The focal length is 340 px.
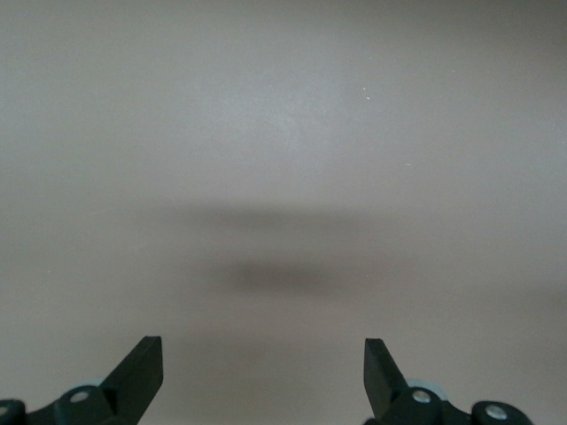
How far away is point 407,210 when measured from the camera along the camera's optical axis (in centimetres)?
45.8

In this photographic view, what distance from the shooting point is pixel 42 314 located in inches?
18.73

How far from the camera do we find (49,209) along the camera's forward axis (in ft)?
1.482

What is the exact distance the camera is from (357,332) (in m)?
0.501

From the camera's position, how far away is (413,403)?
93 mm

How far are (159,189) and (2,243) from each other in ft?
0.589

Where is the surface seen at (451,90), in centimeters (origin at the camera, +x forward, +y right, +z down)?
(43.4, 21.0, -16.1)

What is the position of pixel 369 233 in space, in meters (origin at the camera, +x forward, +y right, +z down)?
(0.463, 0.113, 0.022)

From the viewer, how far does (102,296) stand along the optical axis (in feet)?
1.547

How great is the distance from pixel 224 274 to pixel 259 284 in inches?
1.94

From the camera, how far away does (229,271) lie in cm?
46.7

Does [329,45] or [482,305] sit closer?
[329,45]

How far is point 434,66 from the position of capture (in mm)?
429

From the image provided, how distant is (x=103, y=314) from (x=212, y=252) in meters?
0.179

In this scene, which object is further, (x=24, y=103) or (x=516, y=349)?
(x=516, y=349)

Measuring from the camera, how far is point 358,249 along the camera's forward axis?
466mm

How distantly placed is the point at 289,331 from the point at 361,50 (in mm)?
384

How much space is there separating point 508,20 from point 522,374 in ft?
1.582

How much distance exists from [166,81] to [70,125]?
0.136 m

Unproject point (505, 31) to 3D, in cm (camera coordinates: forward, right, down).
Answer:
(42.6, 27.3, -23.1)

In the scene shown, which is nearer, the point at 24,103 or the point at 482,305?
the point at 24,103
